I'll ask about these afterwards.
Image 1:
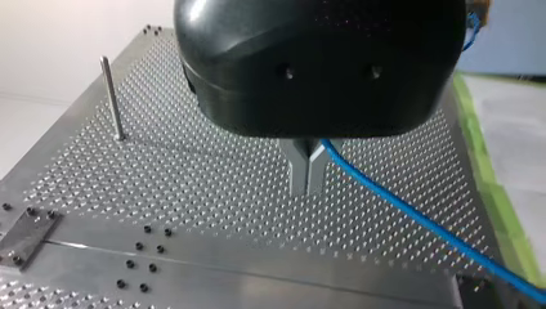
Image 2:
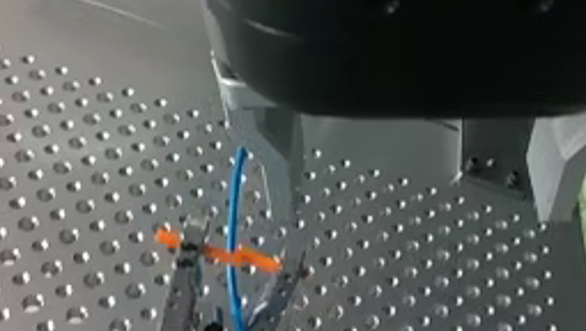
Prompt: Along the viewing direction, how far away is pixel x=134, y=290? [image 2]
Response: 35.7 cm

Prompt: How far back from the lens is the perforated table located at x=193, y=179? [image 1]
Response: 65.6 cm

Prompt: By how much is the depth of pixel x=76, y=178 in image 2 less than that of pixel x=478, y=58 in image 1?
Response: 69.7 cm

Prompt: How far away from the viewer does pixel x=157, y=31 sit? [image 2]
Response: 48.6 cm

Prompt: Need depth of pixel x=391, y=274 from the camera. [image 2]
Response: 39.6 cm

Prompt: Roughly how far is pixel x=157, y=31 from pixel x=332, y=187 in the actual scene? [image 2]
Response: 16.5 cm

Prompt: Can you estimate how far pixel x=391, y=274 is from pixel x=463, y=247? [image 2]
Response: 5.7 cm

